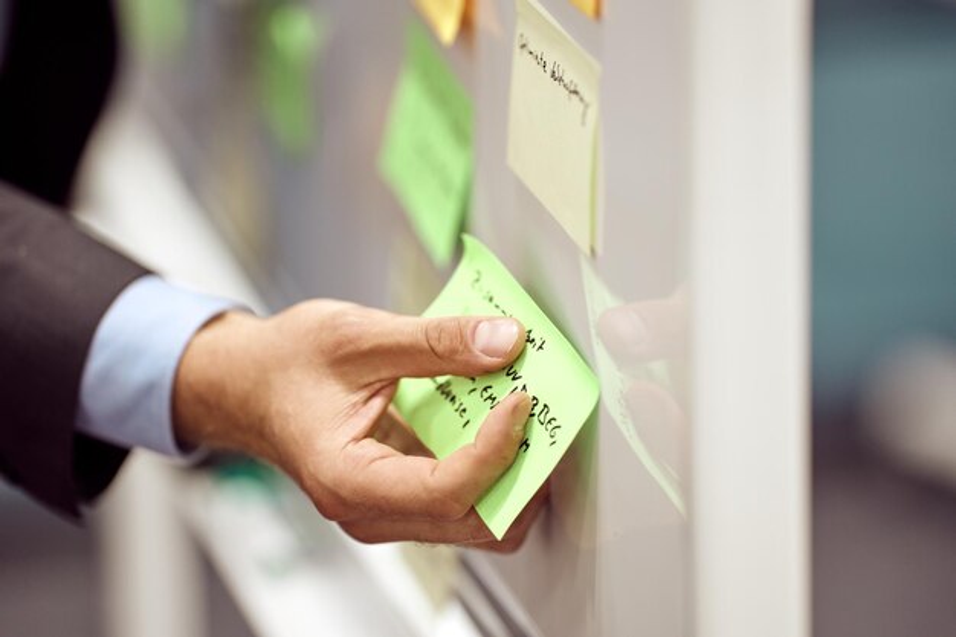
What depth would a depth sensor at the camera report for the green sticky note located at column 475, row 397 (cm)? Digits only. 87.5
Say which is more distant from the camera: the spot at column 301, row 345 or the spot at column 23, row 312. spot at column 23, row 312
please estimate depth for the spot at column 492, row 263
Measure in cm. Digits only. 89.5
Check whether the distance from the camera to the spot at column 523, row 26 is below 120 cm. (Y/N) Y
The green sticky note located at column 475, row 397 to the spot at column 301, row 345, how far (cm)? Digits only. 9.5
